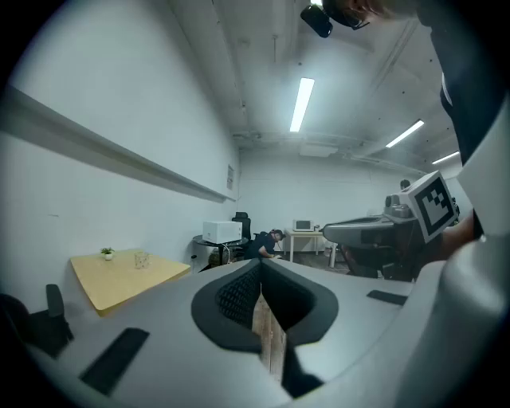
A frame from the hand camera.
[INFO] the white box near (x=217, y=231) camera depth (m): 1.3
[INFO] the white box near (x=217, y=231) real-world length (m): 0.5
